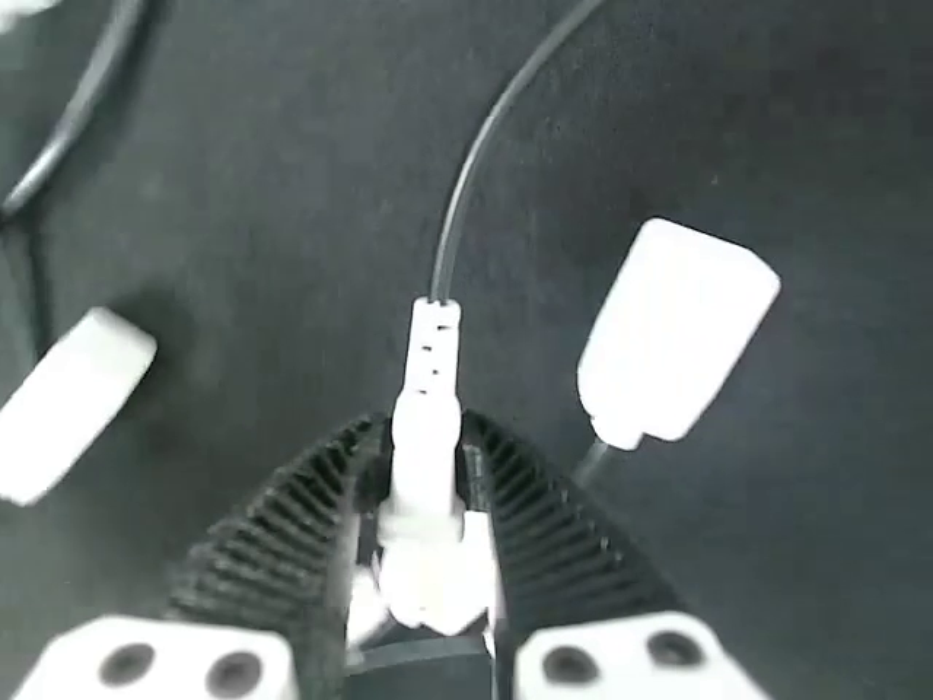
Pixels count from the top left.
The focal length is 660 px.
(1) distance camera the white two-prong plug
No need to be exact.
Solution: 5 inches
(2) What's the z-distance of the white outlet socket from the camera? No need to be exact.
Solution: 6 inches
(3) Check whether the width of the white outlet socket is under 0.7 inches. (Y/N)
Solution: N
